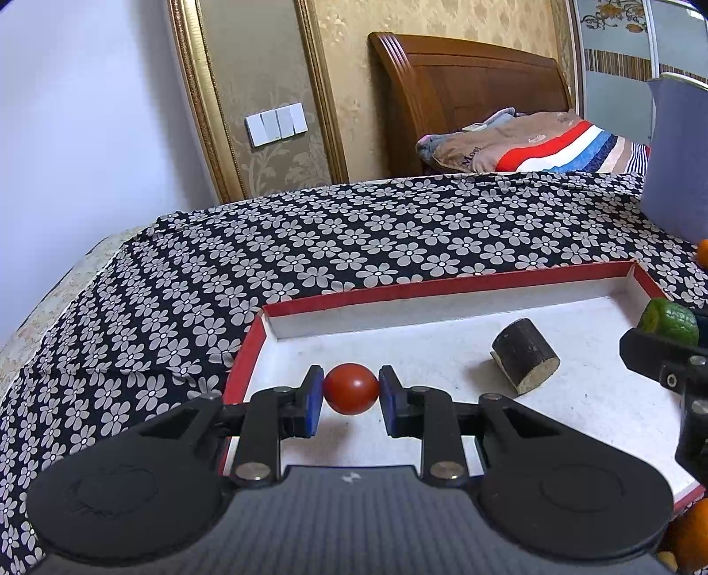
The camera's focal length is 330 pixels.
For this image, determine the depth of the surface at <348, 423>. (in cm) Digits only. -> 19.2
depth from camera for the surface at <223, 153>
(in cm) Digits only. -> 75.9
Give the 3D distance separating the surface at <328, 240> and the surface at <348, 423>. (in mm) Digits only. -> 245
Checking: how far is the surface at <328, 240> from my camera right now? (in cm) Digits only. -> 39.0
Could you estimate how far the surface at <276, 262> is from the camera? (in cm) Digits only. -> 36.8
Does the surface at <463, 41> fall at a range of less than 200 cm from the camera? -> Yes.
